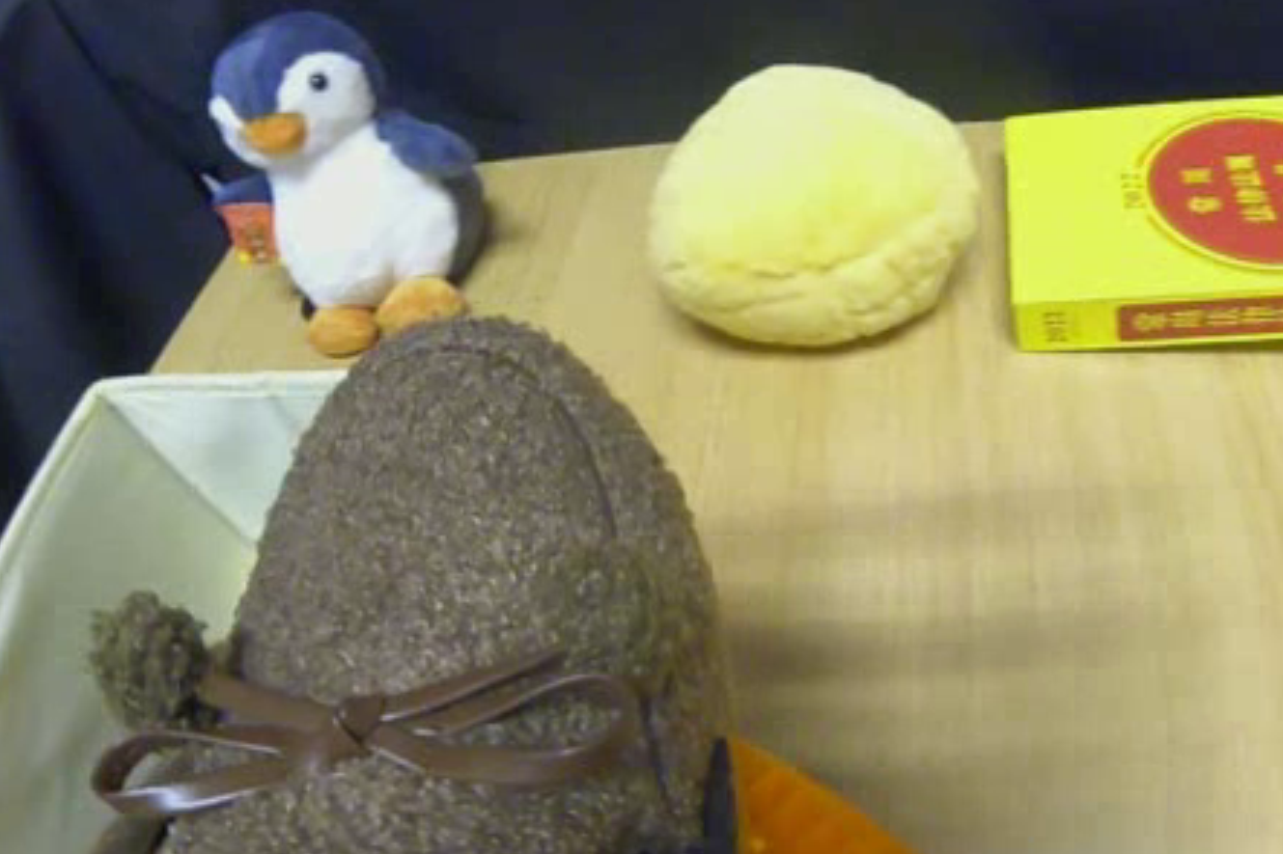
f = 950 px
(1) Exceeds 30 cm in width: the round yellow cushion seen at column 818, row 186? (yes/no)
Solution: No
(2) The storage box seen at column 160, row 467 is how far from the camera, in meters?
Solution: 0.373 m
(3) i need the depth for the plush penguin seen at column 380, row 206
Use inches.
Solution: 21.1 in
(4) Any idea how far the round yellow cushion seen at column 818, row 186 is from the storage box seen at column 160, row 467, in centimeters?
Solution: 33.5 cm
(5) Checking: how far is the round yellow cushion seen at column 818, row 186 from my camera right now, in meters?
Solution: 0.437 m
